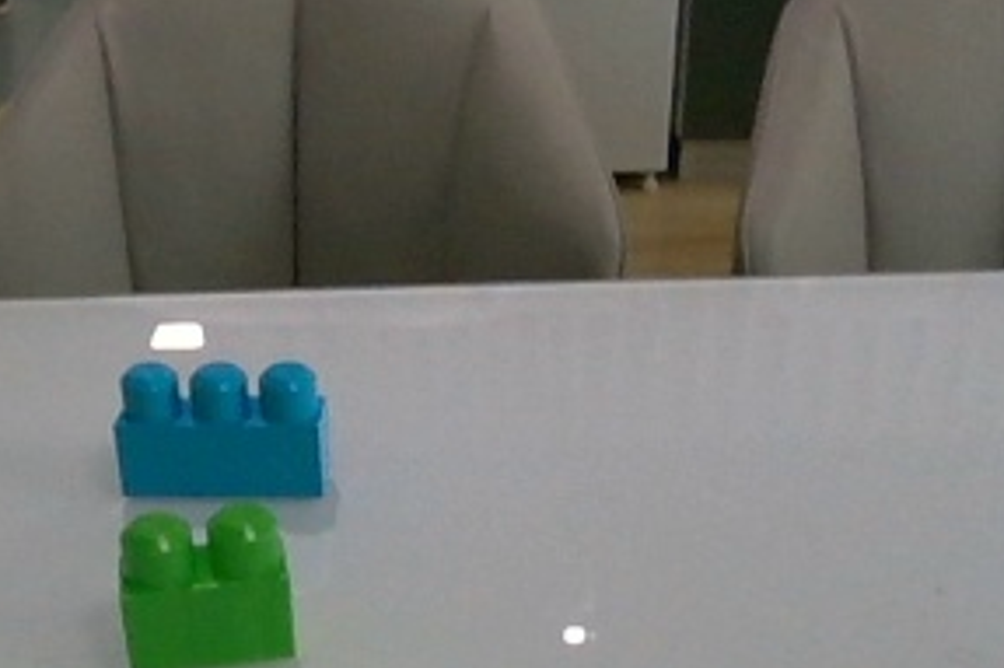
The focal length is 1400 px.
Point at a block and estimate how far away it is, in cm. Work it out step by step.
Location: (204, 442)
Opposite edges: (117, 428), (327, 428)
Apparent size = 327 − 117 = 210 px
Actual size ≈ 9.6 cm
Distance = focal length × actual size ÷ apparent size = 1400 × 9.6 ÷ 210 = 64.0 cm
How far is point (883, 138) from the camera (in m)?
1.04
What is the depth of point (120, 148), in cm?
106.6
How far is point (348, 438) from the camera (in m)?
0.71
